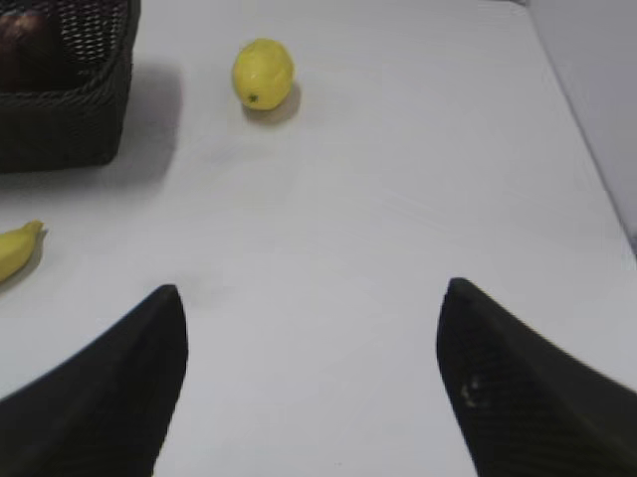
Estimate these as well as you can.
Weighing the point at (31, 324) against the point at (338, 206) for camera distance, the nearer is the point at (31, 324).
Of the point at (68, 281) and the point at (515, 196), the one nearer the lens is the point at (68, 281).
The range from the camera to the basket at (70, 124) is 15.1 in.
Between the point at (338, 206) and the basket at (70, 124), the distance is 8.8 in.
